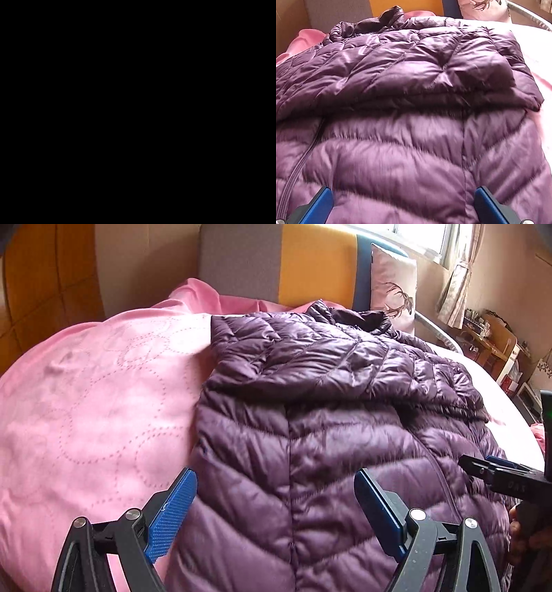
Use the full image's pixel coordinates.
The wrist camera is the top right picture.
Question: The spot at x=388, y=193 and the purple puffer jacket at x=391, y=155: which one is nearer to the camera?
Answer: The spot at x=388, y=193

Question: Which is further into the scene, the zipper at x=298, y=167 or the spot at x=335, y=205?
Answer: The zipper at x=298, y=167

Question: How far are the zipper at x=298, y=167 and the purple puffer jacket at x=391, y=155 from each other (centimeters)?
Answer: Approx. 8.9 centimeters

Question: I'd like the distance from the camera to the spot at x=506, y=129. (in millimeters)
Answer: Approx. 133 millimeters

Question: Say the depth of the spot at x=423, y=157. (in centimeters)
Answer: Approx. 12.2 centimeters

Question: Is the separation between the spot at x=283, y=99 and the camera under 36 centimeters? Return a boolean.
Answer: True

